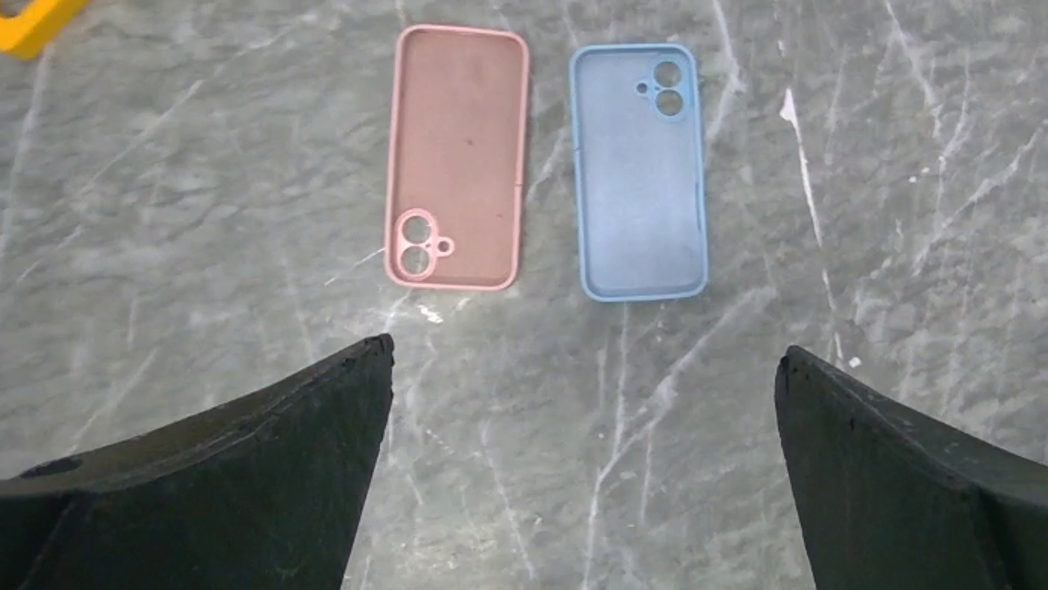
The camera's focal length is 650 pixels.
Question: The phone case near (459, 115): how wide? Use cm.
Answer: roughly 7.7 cm

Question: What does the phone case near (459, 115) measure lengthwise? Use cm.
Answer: I make the phone case near (459, 115) about 15.4 cm.

